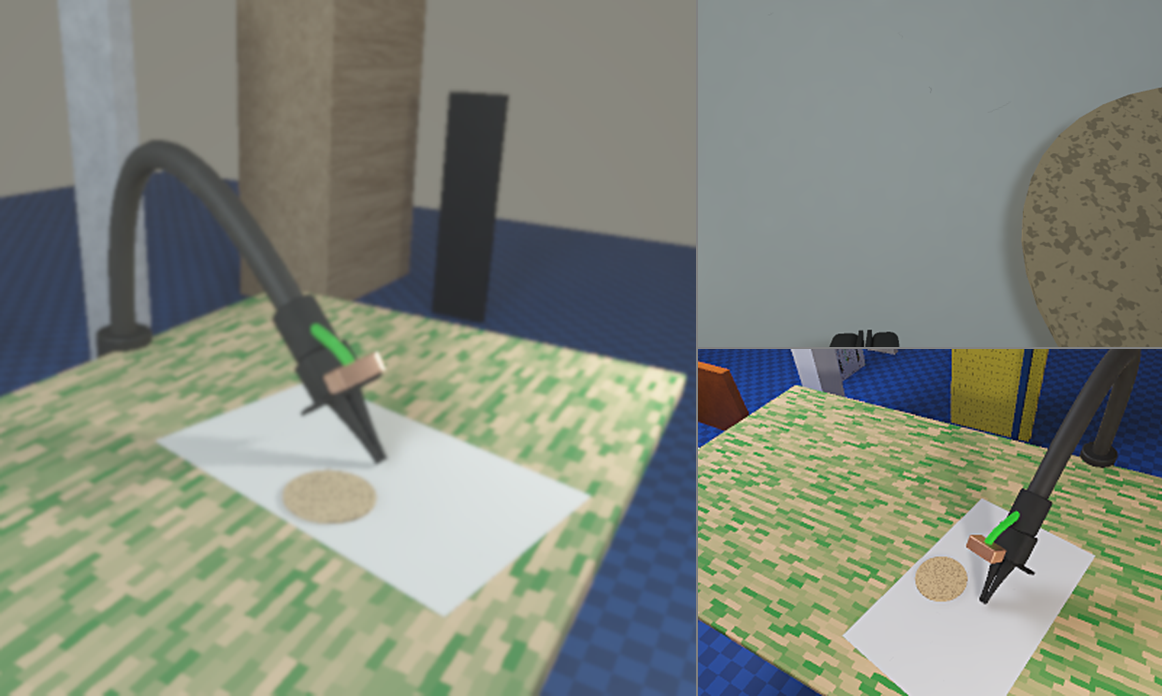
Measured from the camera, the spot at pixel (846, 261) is 4.5 inches away.
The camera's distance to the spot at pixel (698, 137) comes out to 5.8 inches.
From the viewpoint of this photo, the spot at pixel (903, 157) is 5.2 inches away.
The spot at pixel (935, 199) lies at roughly 4.8 inches from the camera.
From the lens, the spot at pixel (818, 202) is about 5.0 inches away.
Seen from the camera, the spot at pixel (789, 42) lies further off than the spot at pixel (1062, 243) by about 2.6 inches.
